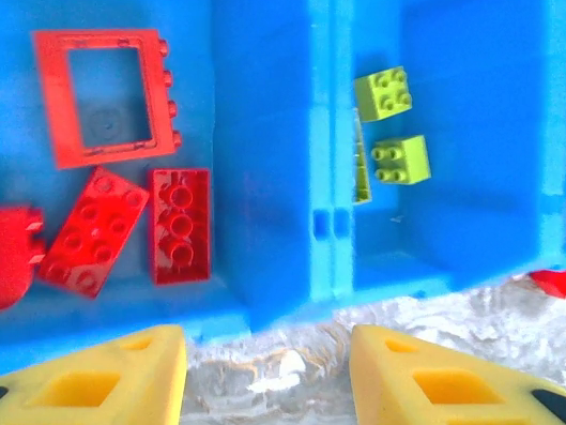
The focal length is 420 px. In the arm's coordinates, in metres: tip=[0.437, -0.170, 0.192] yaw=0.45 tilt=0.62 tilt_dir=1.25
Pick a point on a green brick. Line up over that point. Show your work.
Green brick: pixel (383, 97)
Going straight down, the gripper lands at: (144, 249)
Error right in the image ≈ 0.160 m
Error up in the image ≈ 0.095 m
Image right, in the arm's axes = (cos(yaw), sin(yaw)) = (cos(0.45), sin(0.45)) = (0.900, 0.435)
Image up, in the arm's axes = (-sin(yaw), cos(yaw)) = (-0.435, 0.900)
Move = error right * image right + error up * image up = 0.160 * (0.900, 0.435) + 0.095 * (-0.435, 0.900) = (0.103, 0.155) m
New position = tip + move = (0.437, -0.170) + (0.103, 0.155) = (0.540, -0.015) m
Length of the move = sqrt(0.103^2 + 0.155^2) = 0.186 m
Already lined up (within 0.02 m)? 0.186 >= 0.02, so no
